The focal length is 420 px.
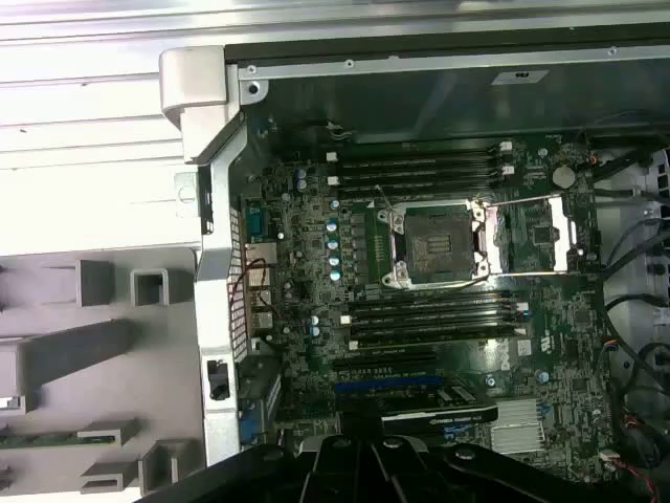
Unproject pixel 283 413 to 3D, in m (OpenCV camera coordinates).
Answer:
(-0.043, 0.129, 0.341)

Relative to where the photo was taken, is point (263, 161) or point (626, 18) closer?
point (263, 161)

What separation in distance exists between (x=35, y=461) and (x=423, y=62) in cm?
44.0

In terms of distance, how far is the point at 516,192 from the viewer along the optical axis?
1.192ft

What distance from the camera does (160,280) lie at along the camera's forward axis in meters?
0.352

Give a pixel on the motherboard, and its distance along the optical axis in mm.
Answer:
(315, 272), 357 mm

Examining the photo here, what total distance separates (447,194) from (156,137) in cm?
26.7

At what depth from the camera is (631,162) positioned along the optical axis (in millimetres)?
374

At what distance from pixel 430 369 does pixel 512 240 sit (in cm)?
13.3

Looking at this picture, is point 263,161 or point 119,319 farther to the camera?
point 119,319

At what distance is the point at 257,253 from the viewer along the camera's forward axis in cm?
32.8

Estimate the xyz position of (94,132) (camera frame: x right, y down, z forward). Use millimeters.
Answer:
(-220, -113, 375)

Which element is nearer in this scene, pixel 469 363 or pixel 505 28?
pixel 469 363

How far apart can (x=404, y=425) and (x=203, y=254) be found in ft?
0.586

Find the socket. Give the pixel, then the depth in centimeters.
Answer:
[434,244], 35.8 centimeters

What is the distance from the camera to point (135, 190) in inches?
14.72

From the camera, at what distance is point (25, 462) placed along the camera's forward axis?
1.172 ft

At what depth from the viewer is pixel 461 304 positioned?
1.170ft

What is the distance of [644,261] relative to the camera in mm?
377
